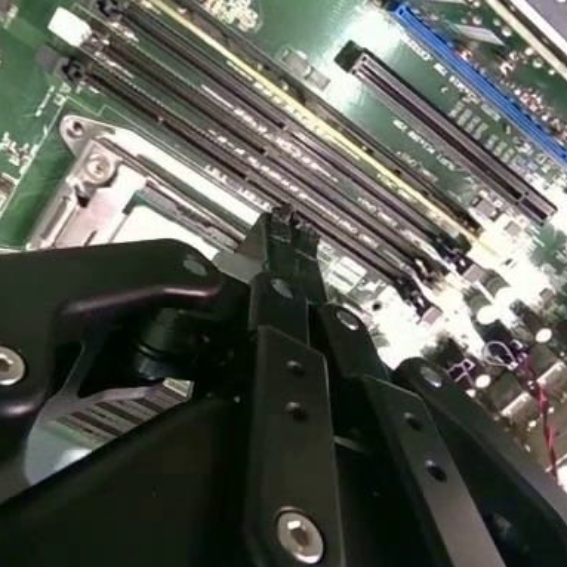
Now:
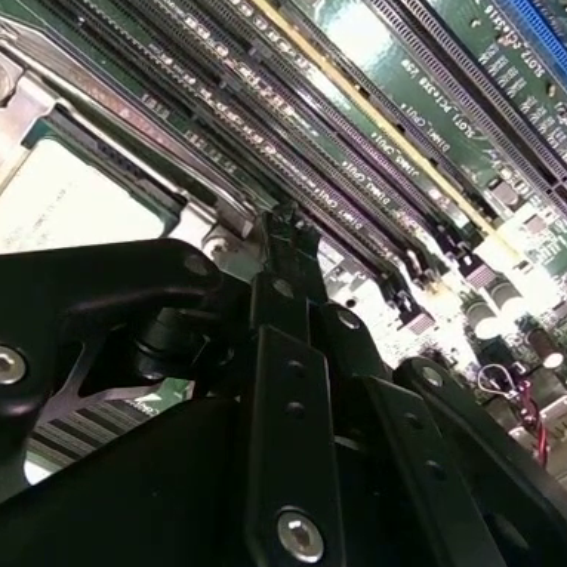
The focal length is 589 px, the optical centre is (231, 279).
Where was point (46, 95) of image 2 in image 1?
[138, 175]
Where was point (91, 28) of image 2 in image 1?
[168, 124]
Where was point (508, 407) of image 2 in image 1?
[515, 380]
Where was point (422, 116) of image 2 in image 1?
[414, 158]
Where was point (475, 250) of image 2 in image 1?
[467, 254]
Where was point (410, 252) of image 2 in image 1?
[418, 261]
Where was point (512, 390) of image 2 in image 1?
[513, 361]
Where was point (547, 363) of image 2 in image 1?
[538, 338]
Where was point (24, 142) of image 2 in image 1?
[124, 210]
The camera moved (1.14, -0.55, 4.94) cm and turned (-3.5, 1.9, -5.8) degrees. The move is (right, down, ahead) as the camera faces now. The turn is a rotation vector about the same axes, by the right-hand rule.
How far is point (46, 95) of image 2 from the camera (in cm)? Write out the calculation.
In image 1: (138, 175)
Lens distortion: small
Without the rotation = (138, 175) rotated by (3.5, -1.9, 5.8) degrees = (130, 127)
Disparity in x = 130 - 46 = 84 px
Pixels from centre = 130 - 231 = -101 px
Depth = (focal length × move right - pixels from centre × move ahead) / disparity = (589 × 1.14 - (-101) × 4.94) / 84 = (671.46 - (-498.94)) / 84 = 1170.4 / 84 = 13.9 cm
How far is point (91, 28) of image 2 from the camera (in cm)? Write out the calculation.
In image 1: (168, 124)
Lens distortion: small
Without the rotation = (168, 124) rotated by (3.5, -1.9, 5.8) degrees = (165, 77)
Disparity in x = 165 - 91 = 74 px
Pixels from centre = 165 - 231 = -66 px
Depth = (focal length × move right - pixels from centre × move ahead) / disparity = (589 × 1.14 - (-66) × 4.94) / 74 = (671.46 - (-326.04)) / 74 = 997.5 / 74 = 13.5 cm
